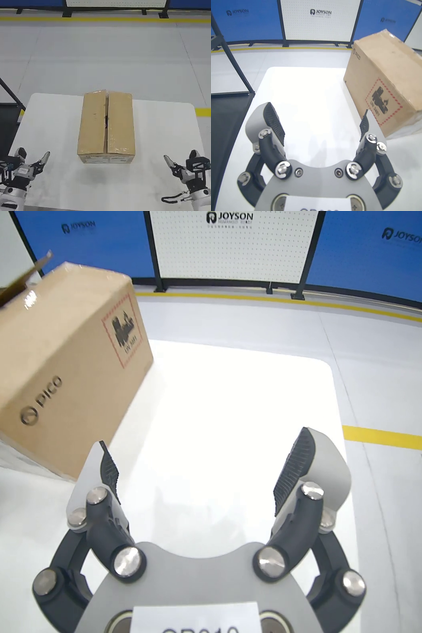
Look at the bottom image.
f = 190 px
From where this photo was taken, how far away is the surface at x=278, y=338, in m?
1.50 meters

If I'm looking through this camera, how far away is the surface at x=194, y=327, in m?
1.60 meters

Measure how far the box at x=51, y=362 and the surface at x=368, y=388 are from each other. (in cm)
155 centimeters

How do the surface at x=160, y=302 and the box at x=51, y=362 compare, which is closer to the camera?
the box at x=51, y=362

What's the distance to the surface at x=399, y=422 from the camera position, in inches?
41 inches

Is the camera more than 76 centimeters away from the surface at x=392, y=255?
yep

